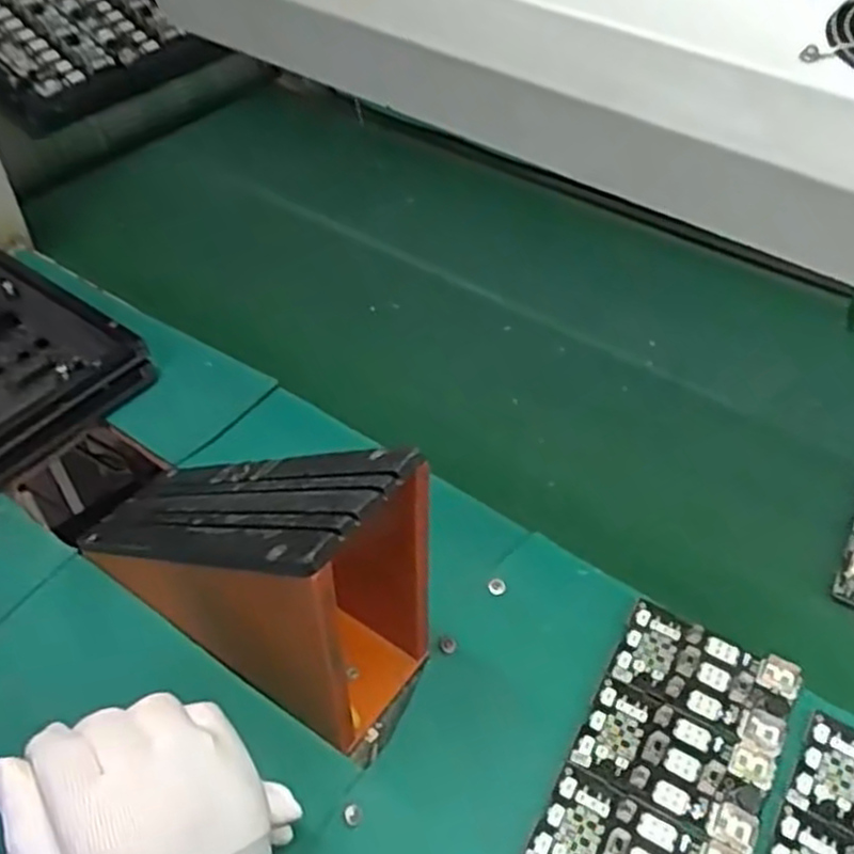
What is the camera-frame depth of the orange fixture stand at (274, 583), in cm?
43.8
